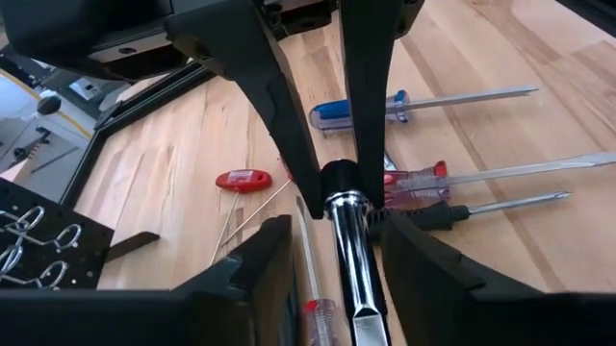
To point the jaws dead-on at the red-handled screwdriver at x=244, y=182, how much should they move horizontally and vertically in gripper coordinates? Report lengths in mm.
82 to the left, then 66 down
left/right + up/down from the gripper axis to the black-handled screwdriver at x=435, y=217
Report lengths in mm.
77 to the right, then 46 down
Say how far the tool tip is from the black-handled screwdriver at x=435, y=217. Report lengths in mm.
133
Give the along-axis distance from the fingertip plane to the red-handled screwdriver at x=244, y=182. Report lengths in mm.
219
